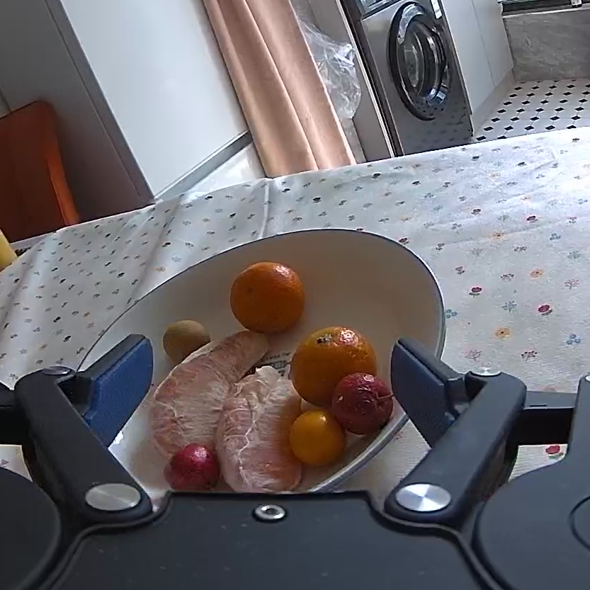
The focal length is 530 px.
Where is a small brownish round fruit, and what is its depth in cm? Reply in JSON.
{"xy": [185, 339], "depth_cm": 30.3}
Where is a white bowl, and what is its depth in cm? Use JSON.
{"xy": [424, 297], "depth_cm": 24.1}
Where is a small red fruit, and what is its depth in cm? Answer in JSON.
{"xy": [192, 467], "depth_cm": 21.1}
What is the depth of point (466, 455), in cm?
6.5
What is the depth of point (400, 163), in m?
0.462
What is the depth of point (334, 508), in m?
0.056
